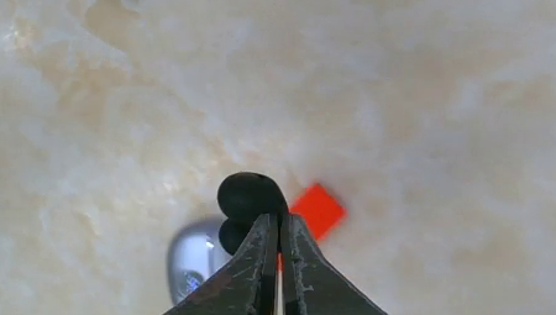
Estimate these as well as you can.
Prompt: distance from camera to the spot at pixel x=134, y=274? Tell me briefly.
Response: The depth is 12.7 inches.

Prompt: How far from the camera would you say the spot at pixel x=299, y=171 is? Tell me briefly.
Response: 12.3 inches or so.

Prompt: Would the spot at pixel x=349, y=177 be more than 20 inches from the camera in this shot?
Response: No

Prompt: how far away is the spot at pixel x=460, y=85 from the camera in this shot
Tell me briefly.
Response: The depth is 12.0 inches.

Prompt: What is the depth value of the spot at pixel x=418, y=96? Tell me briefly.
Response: 12.0 inches.

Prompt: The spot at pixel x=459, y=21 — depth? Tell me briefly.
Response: That's 11.9 inches.

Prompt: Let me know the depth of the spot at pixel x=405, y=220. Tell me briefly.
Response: Looks like 12.2 inches.

